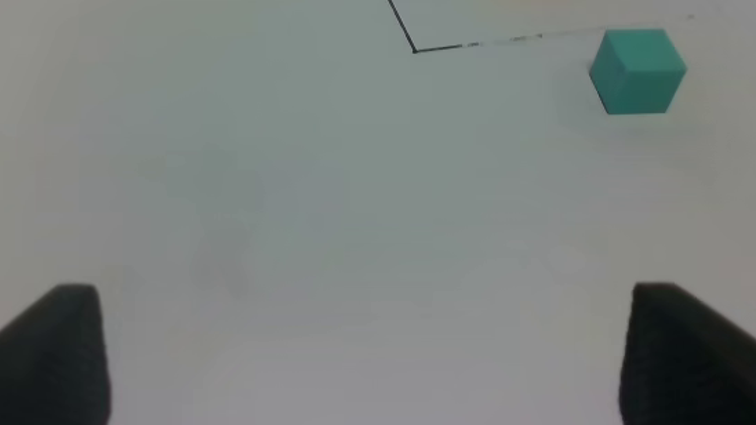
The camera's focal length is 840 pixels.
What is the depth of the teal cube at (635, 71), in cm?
51.3
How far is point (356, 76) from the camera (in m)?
0.534
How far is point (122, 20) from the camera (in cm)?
56.1
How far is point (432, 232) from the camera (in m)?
0.450
